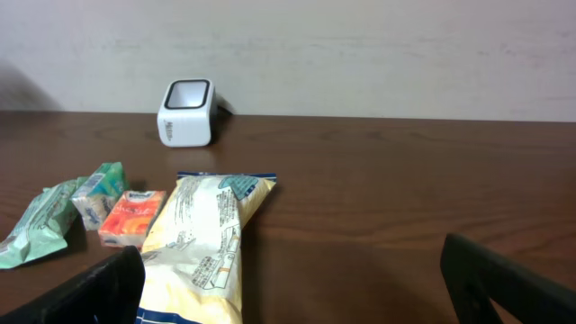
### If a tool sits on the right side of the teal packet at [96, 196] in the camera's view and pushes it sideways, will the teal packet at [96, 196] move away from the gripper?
yes

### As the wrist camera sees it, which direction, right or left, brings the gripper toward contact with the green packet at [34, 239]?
left

